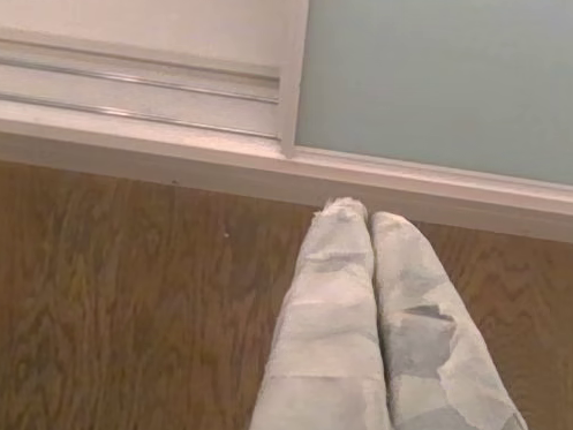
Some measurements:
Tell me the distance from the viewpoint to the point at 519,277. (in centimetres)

I'd say 79.0 centimetres.

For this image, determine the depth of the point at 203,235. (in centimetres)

Looks like 78.5 centimetres.

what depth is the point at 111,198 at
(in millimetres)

I'd estimate 797 millimetres.

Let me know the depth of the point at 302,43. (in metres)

0.595 metres from the camera.

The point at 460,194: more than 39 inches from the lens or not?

No

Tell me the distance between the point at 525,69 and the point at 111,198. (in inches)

17.3 inches

